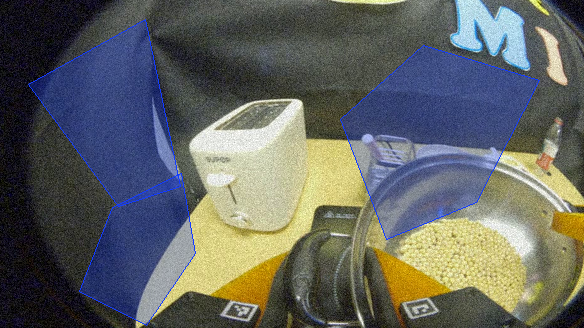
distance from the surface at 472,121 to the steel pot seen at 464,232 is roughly 405 millimetres
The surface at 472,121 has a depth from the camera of 357 millimetres.
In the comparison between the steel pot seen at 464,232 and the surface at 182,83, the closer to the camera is the steel pot seen at 464,232.
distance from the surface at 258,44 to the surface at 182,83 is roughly 261 millimetres
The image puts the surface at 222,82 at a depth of 466 millimetres.
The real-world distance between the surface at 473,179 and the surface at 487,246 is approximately 95 millimetres.
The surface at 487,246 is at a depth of 124 millimetres.
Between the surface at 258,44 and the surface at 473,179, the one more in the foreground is the surface at 473,179.
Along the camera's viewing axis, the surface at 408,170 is 163 millimetres out.
